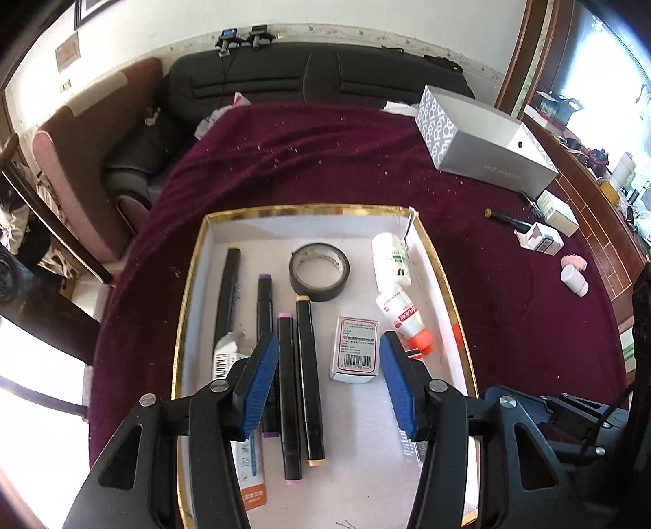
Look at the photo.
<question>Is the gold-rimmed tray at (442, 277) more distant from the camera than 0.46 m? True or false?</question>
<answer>false</answer>
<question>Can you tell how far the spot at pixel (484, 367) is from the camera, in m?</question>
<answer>around 0.209 m</answer>
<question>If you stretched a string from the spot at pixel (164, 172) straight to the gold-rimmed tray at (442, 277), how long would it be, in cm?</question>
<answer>around 115.6 cm</answer>
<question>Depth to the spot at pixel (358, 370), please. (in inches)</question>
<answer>around 6.7 in</answer>
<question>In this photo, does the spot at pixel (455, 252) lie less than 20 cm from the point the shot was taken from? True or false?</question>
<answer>false</answer>
